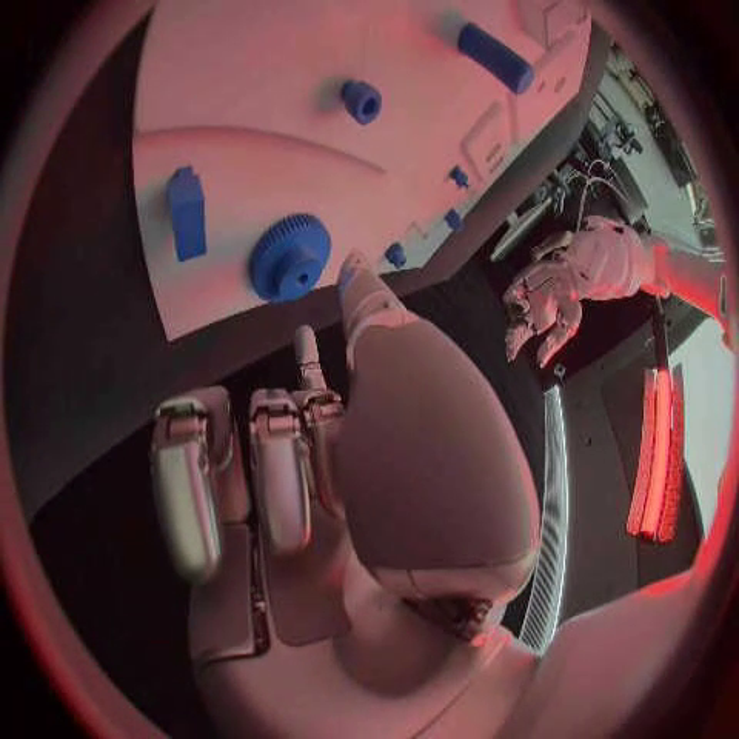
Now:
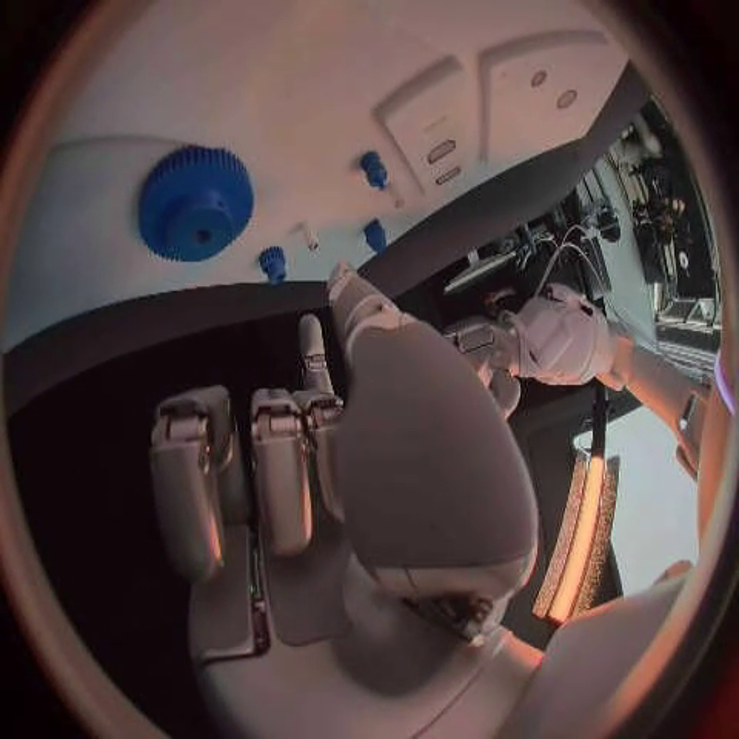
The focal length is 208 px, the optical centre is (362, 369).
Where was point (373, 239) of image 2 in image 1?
[452, 221]
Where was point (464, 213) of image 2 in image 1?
[505, 183]
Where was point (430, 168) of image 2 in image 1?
[487, 164]
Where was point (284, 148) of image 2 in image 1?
[419, 175]
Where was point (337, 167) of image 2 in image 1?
[438, 181]
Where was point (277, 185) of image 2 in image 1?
[410, 198]
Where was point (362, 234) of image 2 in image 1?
[444, 221]
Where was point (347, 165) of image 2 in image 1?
[443, 178]
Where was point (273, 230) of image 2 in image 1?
[399, 229]
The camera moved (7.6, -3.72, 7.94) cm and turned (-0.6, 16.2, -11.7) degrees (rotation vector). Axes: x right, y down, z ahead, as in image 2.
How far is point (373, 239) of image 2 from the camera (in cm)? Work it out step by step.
In image 1: (452, 221)
Lens distortion: too large to triangulate
Estimated depth ~ 20.8 cm
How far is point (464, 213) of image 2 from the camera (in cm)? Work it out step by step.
In image 1: (505, 183)
Lens distortion: too large to triangulate
Estimated depth ~ 26.8 cm
